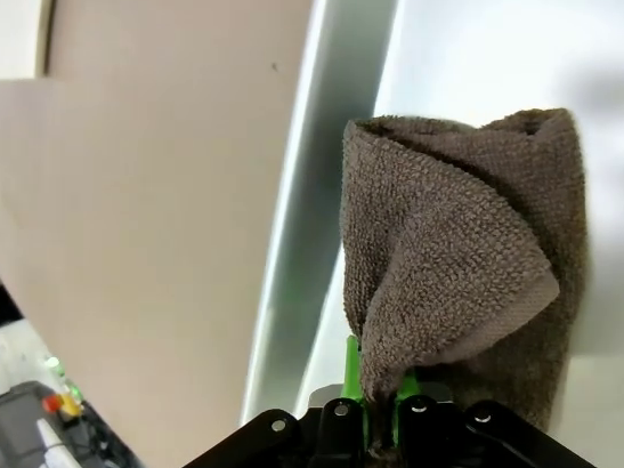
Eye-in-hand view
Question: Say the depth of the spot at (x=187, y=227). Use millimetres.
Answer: That's 212 millimetres.

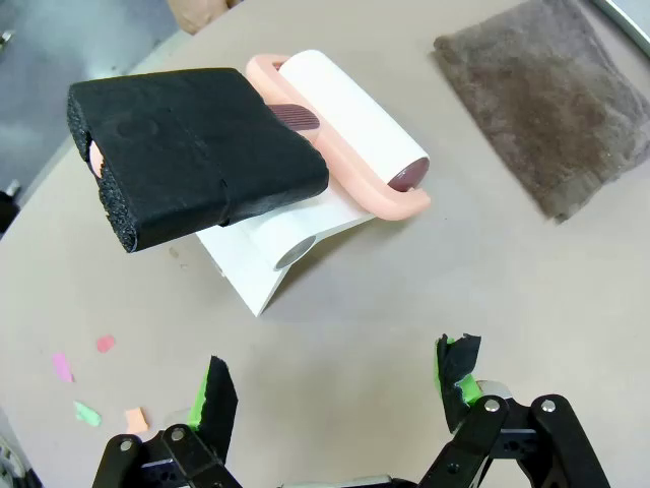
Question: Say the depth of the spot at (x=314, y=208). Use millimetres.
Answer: That's 161 millimetres.

